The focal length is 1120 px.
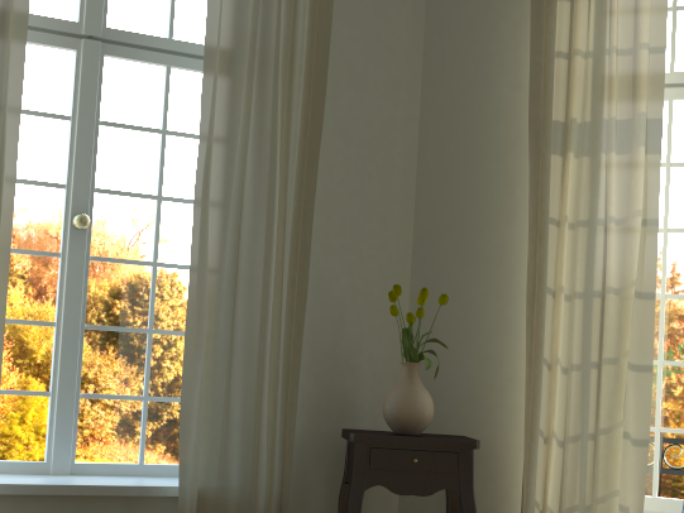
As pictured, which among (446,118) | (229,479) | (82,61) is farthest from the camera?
(446,118)

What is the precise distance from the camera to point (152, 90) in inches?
192

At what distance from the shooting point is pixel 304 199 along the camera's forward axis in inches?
182

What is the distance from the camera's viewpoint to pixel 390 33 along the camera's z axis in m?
5.04

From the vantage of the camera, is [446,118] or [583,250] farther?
[446,118]

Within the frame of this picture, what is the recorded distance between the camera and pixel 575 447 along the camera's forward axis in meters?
4.52

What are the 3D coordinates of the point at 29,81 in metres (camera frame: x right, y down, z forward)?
(-1.30, -0.73, 4.63)

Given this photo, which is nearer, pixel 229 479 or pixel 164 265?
pixel 229 479

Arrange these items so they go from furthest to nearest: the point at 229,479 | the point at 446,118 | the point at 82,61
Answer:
the point at 446,118
the point at 82,61
the point at 229,479

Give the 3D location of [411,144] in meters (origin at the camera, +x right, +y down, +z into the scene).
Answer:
(0.31, -0.50, 5.05)

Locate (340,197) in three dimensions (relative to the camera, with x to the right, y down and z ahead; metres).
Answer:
(-0.01, -0.25, 4.88)

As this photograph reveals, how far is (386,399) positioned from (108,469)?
1.21 metres

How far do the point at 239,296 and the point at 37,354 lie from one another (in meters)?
0.89

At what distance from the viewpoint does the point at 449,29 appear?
5.08 metres

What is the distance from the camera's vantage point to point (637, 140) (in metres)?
4.65

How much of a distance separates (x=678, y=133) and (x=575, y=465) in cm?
156

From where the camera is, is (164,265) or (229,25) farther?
(164,265)

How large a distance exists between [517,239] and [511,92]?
25.4 inches

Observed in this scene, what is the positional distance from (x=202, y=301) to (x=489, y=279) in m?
1.29

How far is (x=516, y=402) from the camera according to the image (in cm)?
479

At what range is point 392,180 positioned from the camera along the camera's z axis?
5000mm

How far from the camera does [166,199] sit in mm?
4852

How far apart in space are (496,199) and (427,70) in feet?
2.21
